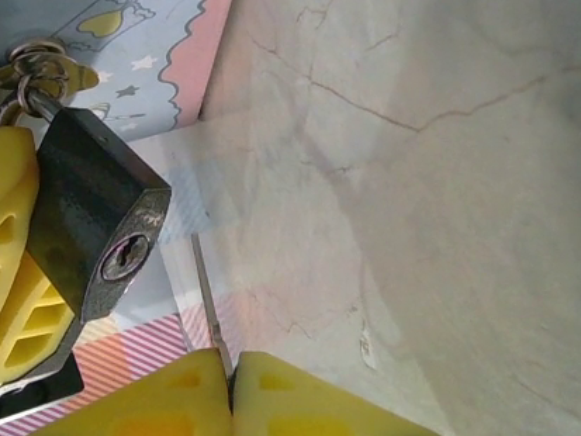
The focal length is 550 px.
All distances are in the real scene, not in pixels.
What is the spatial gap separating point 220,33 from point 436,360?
92 mm

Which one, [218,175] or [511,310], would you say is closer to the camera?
[511,310]

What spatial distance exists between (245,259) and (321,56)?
11.5 centimetres

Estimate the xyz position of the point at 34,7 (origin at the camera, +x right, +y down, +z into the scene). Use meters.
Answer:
(-0.048, -0.039, 0.096)

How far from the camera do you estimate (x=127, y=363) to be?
0.685m

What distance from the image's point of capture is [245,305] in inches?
8.72

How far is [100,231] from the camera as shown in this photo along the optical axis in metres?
0.095

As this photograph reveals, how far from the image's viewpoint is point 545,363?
6.4 cm

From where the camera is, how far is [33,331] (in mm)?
129

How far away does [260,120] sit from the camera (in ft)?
0.420

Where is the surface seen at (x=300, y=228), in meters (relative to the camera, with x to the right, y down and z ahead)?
(0.002, 0.002, 0.128)

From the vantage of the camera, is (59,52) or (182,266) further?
(182,266)

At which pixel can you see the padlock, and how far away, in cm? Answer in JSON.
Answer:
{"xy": [94, 207], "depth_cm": 9.6}

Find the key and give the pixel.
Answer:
(211, 305)

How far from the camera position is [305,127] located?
10.4 centimetres

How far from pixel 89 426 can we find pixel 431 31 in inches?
2.43

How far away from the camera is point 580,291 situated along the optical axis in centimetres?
5.6

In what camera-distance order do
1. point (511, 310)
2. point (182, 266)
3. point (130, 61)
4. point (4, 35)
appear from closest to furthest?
1. point (511, 310)
2. point (4, 35)
3. point (130, 61)
4. point (182, 266)
